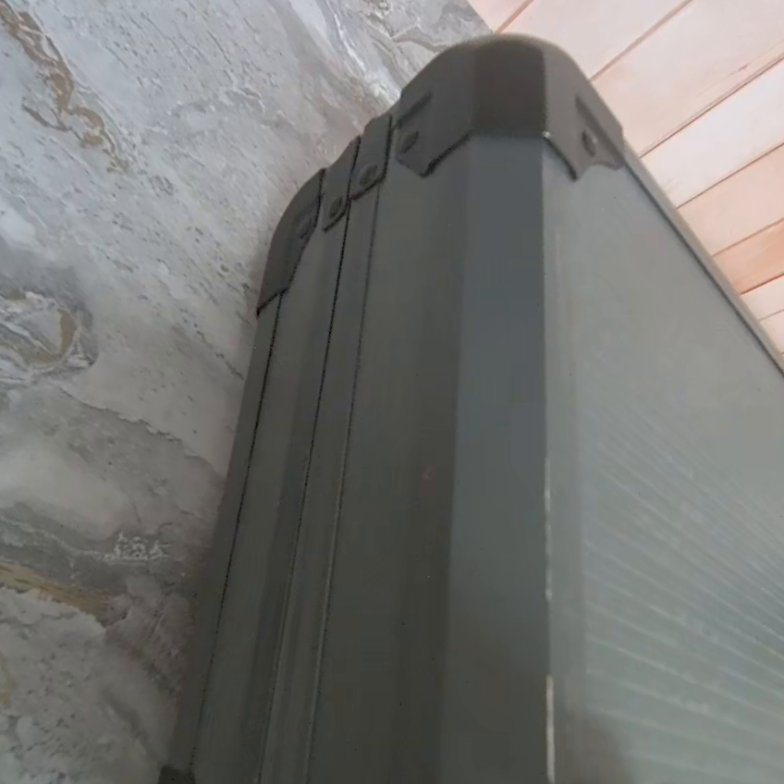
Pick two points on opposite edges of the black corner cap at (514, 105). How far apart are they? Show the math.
Actual size ≈ 5.3 cm
Opposite edges: (398, 104), (606, 107)
Size in pixels = sqrt((606 - 398)^2 + (107 - 104)^2) = 208 px
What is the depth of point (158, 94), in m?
0.191
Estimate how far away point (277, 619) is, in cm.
12.5
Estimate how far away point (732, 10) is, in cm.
37.1
